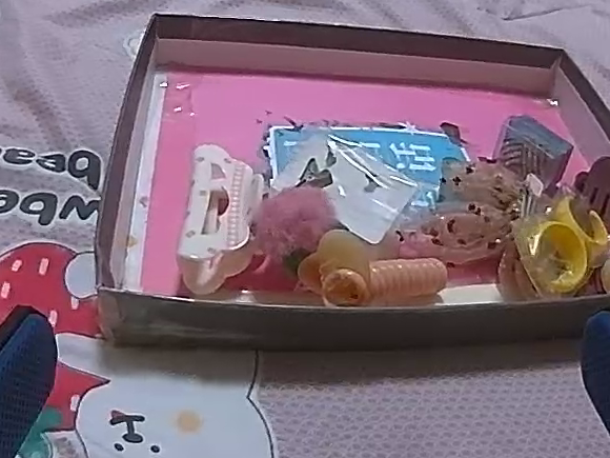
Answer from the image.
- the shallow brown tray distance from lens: 26.5 cm.
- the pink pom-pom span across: 3.8 cm.
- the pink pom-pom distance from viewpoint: 27.8 cm.
